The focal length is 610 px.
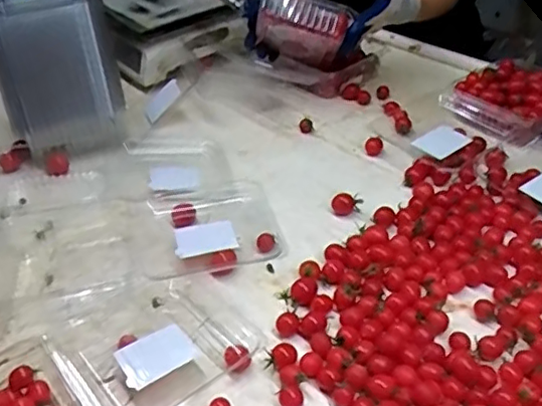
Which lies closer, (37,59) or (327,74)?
(37,59)

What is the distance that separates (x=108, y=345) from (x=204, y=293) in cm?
12.8

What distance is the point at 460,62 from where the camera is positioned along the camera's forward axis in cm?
118.1

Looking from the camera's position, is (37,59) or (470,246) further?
(37,59)

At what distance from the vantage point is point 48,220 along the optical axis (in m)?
0.822

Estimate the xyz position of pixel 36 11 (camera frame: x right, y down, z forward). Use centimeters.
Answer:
(-32.3, -26.4, 82.2)

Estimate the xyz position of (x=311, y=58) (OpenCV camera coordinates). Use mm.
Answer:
(69, -247, 1028)

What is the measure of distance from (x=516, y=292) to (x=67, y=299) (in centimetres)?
50.9

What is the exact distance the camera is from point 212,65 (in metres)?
1.126

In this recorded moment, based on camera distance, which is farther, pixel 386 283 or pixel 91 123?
pixel 91 123

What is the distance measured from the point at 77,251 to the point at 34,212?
81 millimetres

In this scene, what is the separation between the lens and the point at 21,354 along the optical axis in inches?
26.13

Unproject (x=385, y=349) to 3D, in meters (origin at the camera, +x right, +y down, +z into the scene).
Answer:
(0.117, 0.149, 0.624)

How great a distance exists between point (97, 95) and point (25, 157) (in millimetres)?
145

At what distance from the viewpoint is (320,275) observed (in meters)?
0.720

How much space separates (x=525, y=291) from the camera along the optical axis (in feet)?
2.243

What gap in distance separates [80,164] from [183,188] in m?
0.194

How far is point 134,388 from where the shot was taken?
60.7 centimetres

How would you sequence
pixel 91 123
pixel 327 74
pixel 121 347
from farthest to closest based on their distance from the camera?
pixel 327 74 > pixel 91 123 > pixel 121 347

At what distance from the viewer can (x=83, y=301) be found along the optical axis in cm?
69.7

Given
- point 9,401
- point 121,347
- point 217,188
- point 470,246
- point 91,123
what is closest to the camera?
point 9,401

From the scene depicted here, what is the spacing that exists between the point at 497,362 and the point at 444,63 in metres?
0.692

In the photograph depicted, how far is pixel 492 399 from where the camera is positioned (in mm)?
582
